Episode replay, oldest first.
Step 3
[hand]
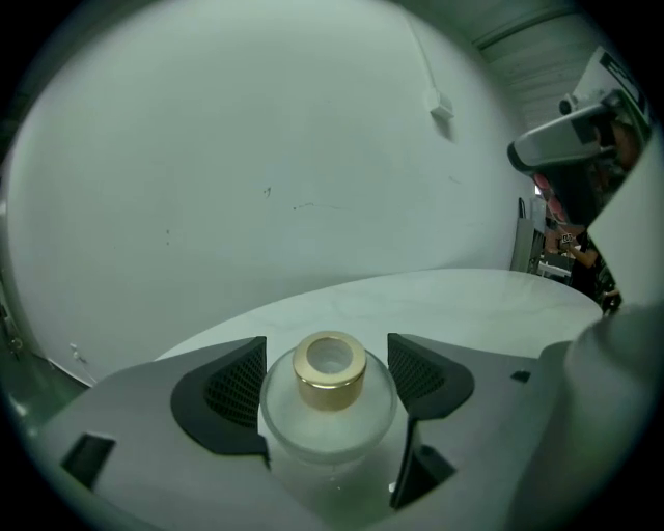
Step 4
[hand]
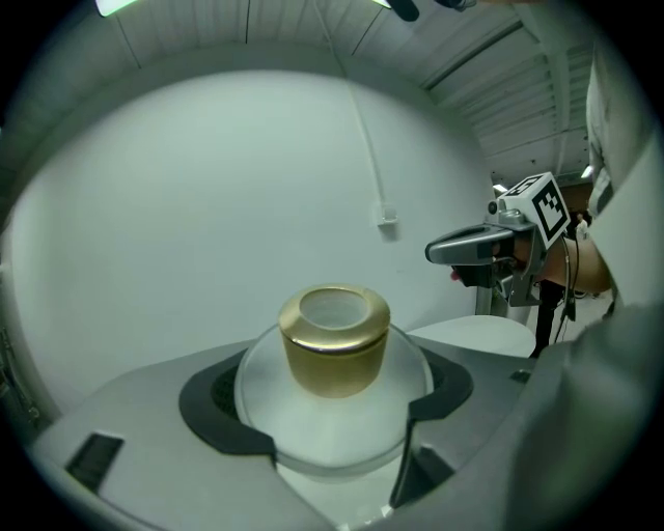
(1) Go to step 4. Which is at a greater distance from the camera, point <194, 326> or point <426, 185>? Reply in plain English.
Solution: Probably point <426, 185>.
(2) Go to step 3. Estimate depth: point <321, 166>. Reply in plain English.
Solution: It's 30.1 cm away.
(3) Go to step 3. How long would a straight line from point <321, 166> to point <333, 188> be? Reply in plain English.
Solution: I'd say 5.4 cm.
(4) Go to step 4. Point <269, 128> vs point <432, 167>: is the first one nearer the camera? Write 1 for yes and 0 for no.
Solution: 1
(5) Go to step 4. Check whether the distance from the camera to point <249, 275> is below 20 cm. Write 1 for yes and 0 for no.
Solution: 0
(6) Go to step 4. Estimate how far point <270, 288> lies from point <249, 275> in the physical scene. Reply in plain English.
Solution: Around 7.9 cm.
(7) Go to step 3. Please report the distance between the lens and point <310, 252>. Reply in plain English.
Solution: 34.3 cm from the camera.
